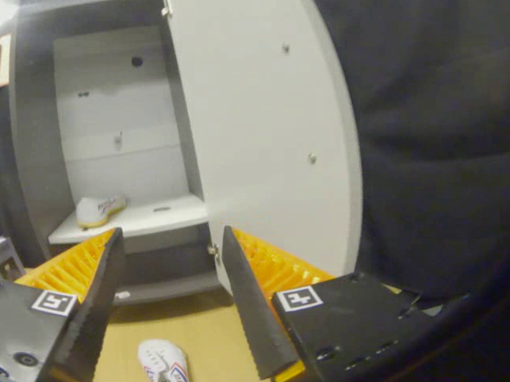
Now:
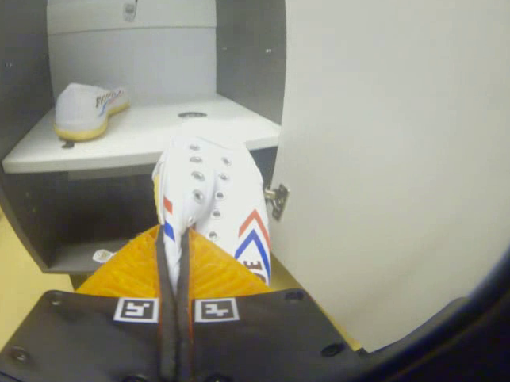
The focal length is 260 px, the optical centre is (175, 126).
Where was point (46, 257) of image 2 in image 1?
hidden
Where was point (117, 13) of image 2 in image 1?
[110, 144]
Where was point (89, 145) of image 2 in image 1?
[96, 229]
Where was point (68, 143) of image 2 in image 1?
[84, 229]
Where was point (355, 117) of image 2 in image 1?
[229, 203]
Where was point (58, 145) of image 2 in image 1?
[79, 229]
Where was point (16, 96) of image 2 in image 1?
[52, 203]
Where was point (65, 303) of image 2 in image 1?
on the gripper
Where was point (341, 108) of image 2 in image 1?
[224, 199]
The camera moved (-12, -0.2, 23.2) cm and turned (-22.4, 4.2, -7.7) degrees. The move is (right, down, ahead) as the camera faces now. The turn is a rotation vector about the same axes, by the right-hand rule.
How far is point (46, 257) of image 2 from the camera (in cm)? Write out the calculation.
Same point in image 1: hidden, so can't triangulate
Depth ≈ 29.0 cm
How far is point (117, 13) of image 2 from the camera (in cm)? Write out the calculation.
Same point in image 1: (110, 144)
Lens distortion: too large to triangulate
Depth ≈ 45.8 cm
